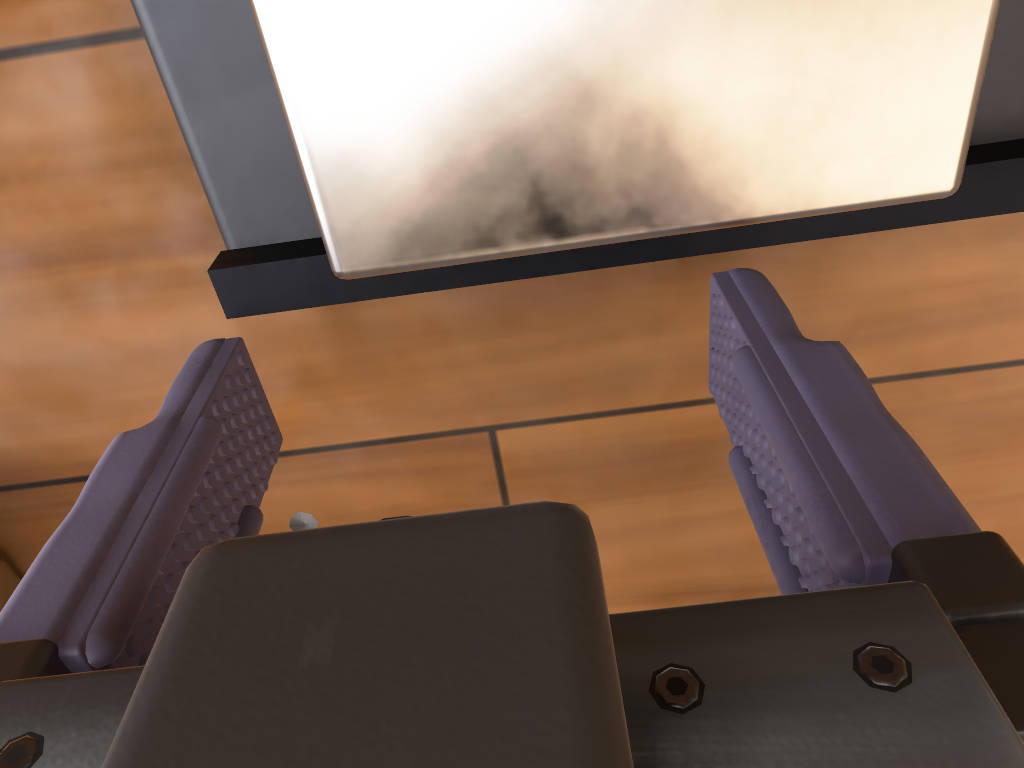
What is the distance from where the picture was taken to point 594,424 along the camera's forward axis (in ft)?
0.746

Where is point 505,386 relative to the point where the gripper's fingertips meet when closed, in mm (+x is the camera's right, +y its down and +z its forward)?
(4, 6, 60)

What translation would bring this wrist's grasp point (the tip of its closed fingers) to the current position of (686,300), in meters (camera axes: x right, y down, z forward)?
(0.054, -0.018, 0.045)

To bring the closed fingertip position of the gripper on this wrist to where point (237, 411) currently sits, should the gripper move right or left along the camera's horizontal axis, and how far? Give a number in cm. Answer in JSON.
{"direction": "left", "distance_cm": 4.8}

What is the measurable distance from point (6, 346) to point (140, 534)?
13.5 cm

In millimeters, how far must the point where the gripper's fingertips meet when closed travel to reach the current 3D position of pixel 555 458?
84

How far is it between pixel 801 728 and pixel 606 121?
0.100 meters

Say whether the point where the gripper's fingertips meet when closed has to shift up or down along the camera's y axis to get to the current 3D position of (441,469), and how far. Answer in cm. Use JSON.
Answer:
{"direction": "down", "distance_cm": 3.2}

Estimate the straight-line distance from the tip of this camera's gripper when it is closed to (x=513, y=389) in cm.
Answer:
6.2

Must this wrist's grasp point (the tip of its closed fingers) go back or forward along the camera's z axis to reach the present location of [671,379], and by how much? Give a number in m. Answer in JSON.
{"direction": "forward", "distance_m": 0.060}

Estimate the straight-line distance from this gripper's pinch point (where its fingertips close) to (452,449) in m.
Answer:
0.079

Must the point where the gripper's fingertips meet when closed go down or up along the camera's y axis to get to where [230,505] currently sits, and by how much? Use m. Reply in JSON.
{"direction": "down", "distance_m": 0.027}

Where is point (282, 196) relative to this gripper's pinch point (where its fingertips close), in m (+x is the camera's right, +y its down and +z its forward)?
(-0.043, -0.036, 0.003)

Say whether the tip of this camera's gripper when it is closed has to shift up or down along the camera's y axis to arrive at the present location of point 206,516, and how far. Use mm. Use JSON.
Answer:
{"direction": "down", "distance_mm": 28}

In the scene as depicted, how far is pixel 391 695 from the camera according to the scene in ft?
0.145

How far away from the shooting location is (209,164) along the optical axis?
157 millimetres

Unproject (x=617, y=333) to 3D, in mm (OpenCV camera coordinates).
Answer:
(30, -14, 209)

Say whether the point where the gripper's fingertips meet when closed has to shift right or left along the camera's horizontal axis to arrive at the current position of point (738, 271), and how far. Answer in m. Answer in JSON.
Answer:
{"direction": "right", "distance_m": 0.050}

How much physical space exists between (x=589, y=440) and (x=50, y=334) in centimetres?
15.6

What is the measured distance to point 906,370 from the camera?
8.62 inches
